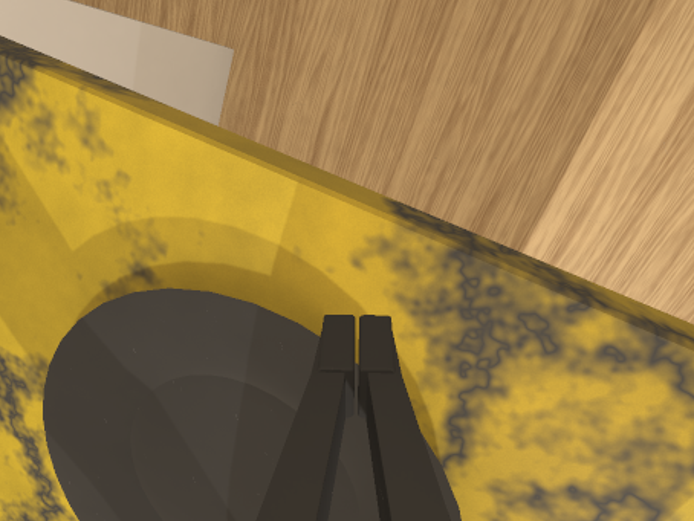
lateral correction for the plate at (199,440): left
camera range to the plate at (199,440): 21.5 centimeters
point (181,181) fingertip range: 11.5 centimeters
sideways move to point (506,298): 5.9 centimeters right
